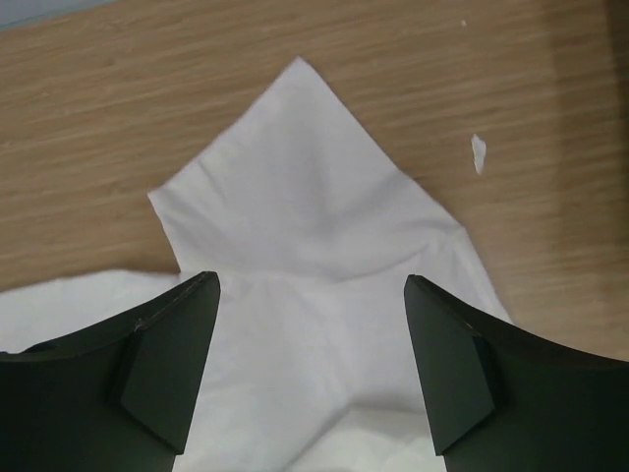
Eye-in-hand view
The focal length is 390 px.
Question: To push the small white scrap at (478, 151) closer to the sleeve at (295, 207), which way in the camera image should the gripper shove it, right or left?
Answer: left

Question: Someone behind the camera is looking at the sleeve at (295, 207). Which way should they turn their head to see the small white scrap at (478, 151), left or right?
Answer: right

